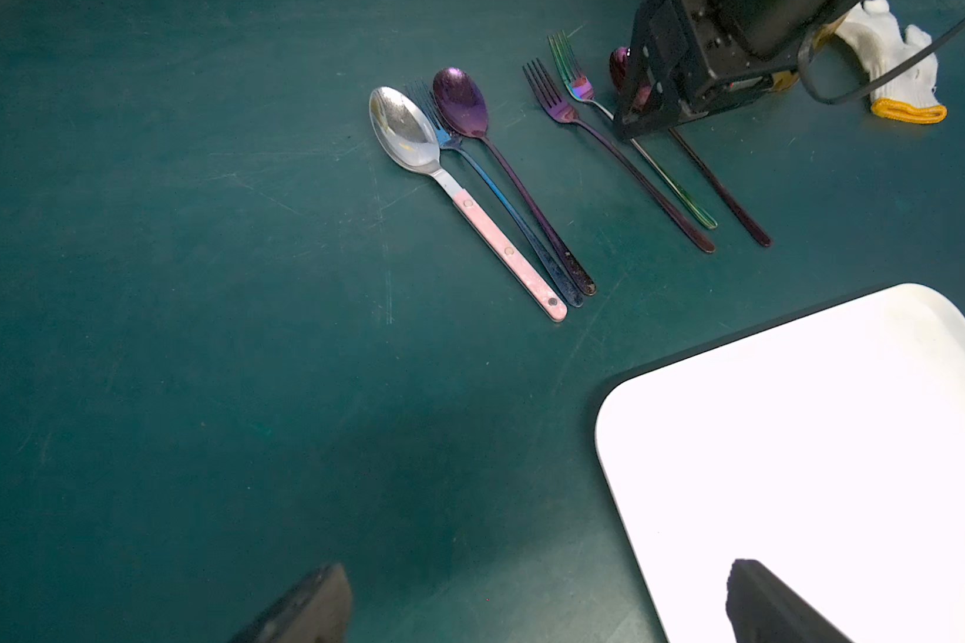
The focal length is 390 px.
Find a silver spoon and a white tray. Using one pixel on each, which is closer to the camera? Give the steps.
Silver spoon: at (402, 128), depth ≈ 28.9 cm
White tray: at (841, 448), depth ≈ 25.8 cm
Compare the depths: 25.8 < 28.9
Answer: white tray
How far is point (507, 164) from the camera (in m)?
0.303
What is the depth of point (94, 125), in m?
0.278
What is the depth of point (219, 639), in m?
0.187
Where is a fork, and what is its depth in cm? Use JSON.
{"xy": [563, 113], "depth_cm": 33.2}
